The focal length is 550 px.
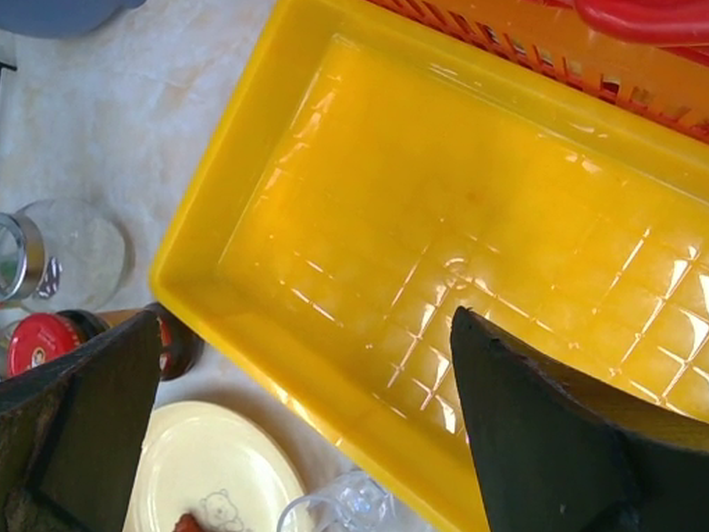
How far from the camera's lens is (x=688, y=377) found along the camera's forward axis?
32.2cm

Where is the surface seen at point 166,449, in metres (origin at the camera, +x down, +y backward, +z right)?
(0.154, -0.452, -0.159)

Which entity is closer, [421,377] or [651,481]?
[651,481]

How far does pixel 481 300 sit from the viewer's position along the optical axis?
365 mm

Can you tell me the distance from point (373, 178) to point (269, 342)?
5.52 inches

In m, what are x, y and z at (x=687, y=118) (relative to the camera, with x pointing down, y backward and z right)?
(-0.065, -0.245, 0.147)

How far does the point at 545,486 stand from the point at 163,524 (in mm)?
455

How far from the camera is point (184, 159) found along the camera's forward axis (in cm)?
46.0

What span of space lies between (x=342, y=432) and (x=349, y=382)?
2.37 inches

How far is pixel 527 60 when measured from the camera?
0.288 metres

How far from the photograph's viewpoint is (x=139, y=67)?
0.480 meters

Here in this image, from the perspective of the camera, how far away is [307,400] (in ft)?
1.147

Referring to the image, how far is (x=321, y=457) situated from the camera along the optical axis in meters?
0.411

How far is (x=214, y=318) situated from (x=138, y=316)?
0.847 ft

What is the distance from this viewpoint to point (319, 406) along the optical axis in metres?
0.351

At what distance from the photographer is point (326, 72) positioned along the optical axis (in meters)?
0.406

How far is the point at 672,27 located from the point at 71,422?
0.457 ft

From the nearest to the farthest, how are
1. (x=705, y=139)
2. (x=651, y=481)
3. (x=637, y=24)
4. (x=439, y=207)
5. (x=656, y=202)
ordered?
(x=651, y=481) < (x=637, y=24) < (x=705, y=139) < (x=656, y=202) < (x=439, y=207)

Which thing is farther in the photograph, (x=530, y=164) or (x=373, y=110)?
(x=373, y=110)

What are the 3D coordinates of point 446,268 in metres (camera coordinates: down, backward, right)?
(0.002, -0.374, 0.062)

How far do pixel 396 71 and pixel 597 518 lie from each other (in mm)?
354

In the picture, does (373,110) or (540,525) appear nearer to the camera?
(540,525)

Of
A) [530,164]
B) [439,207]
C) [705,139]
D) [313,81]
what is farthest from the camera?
[313,81]
